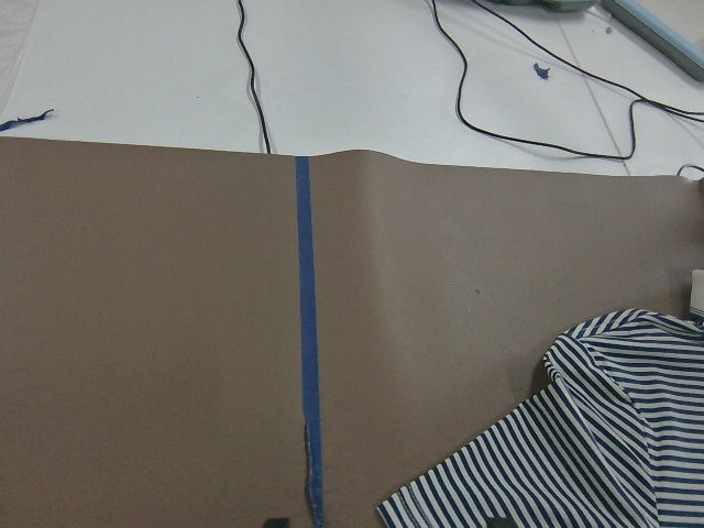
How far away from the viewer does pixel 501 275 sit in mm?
375

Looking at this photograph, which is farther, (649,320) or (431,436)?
(649,320)

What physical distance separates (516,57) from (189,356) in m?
0.609

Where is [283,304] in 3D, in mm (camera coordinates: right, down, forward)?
(-45, 24, 331)

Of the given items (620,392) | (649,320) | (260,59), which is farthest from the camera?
(260,59)

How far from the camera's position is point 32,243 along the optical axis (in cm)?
32.1

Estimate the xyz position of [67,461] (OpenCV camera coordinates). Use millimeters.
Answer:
(-147, 100, 263)

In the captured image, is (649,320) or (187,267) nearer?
(187,267)

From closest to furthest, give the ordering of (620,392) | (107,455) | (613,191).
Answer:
(107,455), (620,392), (613,191)

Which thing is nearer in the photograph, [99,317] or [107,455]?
[107,455]

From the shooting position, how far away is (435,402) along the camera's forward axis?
1.036 ft

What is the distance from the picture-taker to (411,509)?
280 mm

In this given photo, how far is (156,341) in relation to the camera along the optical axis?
0.304m

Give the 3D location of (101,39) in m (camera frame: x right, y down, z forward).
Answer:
(-0.278, -0.253, 0.566)

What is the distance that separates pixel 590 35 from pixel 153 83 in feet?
2.044

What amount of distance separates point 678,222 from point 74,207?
474 mm

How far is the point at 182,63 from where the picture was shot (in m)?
0.571

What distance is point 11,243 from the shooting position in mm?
318

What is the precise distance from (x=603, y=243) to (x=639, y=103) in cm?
39.8

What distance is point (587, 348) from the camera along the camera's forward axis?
0.344 m

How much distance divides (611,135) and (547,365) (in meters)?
0.441

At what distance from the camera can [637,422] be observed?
0.321 meters

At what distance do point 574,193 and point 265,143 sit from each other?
304 mm
